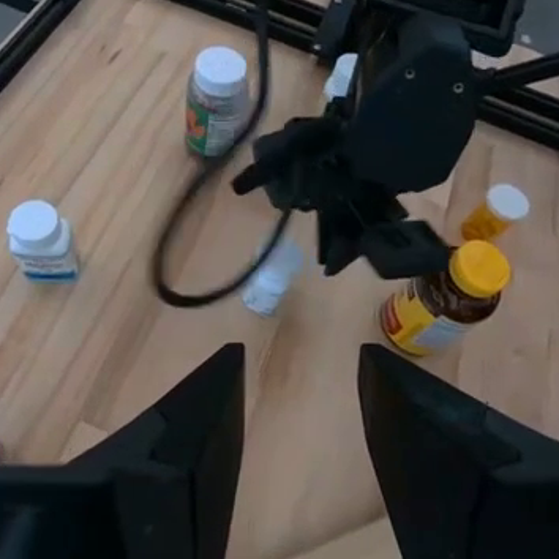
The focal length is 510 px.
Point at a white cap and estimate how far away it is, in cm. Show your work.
Location: (218, 75)
Opposite edges: (195, 71), (245, 71)
Apparent size = 245 - 195 = 50 px
Real size ~ 4.8 cm
Distance = focal length * real size / apparent size = 510 * 4.8 / 50 = 49.0 cm
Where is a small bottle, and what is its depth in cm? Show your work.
Location: (502, 209)
Opposite edges: (461, 234), (522, 192)
Apparent size = sqrt((522 - 461)**2 + (234 - 192)**2) = 74 px
Real size ~ 7.8 cm
Distance = focal length * real size / apparent size = 510 * 7.8 / 74 = 53.8 cm
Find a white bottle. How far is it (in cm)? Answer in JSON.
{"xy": [40, 231], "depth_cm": 41.9}
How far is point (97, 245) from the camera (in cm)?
51.1
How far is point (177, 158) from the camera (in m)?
0.574
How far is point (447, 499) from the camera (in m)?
0.069
